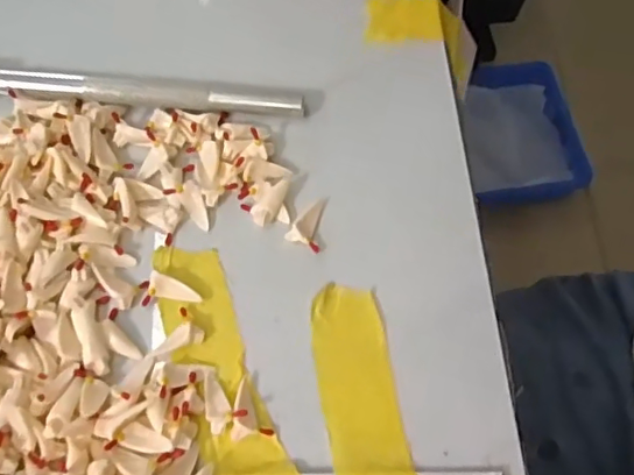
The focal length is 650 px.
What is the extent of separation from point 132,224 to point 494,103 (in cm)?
97.7

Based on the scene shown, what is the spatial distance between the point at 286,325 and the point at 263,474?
0.040m

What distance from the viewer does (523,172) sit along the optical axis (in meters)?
1.050

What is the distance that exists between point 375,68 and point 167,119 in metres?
0.070

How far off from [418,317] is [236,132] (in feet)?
0.260

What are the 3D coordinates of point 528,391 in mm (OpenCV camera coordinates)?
(102, 75, 315)

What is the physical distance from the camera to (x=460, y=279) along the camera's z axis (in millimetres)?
188

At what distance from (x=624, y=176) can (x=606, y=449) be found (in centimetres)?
106.8

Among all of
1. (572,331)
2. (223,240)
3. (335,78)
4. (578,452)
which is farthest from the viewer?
(572,331)

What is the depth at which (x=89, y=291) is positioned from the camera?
0.180m

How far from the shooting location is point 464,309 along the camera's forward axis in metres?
0.184

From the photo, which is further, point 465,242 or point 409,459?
point 465,242

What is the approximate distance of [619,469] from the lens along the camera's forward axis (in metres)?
0.290

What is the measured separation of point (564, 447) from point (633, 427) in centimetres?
3.4

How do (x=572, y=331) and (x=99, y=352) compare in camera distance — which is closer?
(x=99, y=352)

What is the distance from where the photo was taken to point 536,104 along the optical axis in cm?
107.1

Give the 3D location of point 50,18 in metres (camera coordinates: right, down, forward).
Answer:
(-0.093, -0.076, 0.227)

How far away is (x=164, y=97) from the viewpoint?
0.205 meters

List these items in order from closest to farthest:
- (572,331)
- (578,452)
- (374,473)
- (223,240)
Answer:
1. (374,473)
2. (223,240)
3. (578,452)
4. (572,331)

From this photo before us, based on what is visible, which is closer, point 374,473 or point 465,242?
point 374,473

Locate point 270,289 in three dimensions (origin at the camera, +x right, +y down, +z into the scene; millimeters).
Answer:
(-13, 15, 184)

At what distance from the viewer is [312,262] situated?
0.188 meters

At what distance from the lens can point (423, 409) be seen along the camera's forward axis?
17.2cm
